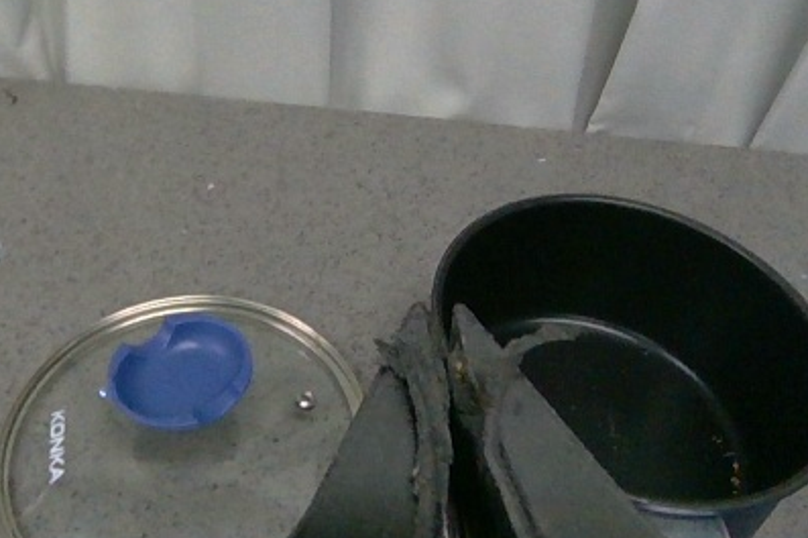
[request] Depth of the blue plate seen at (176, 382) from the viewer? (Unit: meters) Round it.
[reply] Approximately 0.35 meters
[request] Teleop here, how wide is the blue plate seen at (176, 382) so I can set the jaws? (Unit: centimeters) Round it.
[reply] Approximately 6 centimeters
